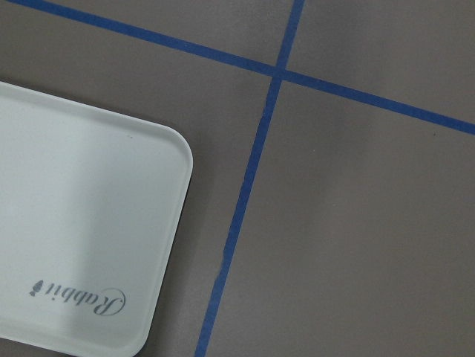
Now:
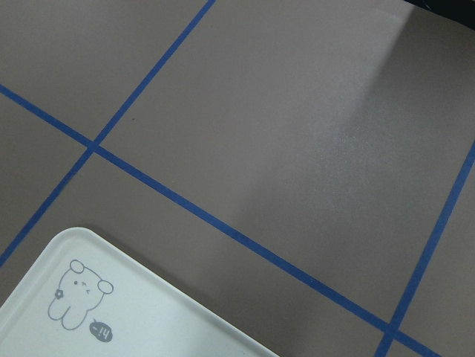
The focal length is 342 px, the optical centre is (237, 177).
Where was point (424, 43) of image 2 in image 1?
out of view
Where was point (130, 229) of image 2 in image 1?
out of view
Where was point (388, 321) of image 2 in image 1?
[273, 63]
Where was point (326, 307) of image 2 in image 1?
[207, 67]
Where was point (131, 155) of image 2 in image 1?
out of view
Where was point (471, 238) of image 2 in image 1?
out of view
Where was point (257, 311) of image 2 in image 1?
[134, 92]
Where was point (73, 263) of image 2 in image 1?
out of view
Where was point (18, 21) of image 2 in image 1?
out of view
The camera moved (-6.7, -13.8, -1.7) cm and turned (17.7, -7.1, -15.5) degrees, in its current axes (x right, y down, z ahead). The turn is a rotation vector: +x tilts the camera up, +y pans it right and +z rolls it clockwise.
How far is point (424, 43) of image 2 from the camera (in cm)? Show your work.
Same point in image 1: out of view, so can't triangulate
Depth ~ 46.1 cm
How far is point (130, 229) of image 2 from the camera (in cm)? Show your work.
Same point in image 1: out of view, so can't triangulate
Depth ~ 39.9 cm
